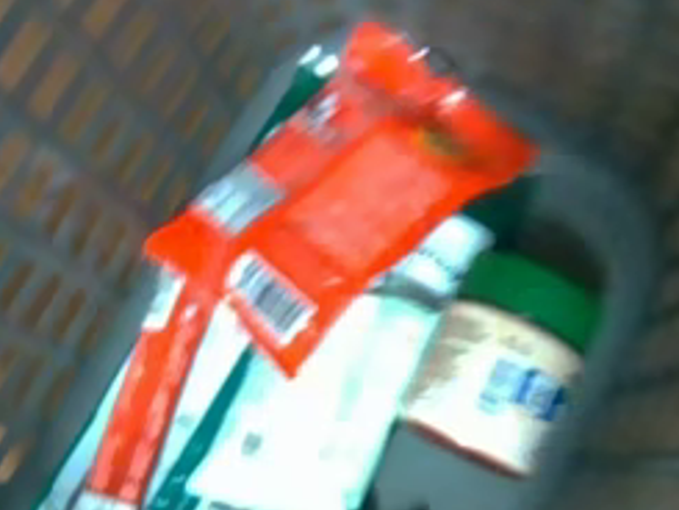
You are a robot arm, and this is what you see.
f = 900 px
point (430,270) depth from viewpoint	44 centimeters
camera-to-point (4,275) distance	37 centimeters
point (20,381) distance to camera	41 centimeters
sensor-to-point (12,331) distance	39 centimeters
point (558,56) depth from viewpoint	40 centimeters
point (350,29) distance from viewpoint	47 centimeters
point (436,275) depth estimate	44 centimeters
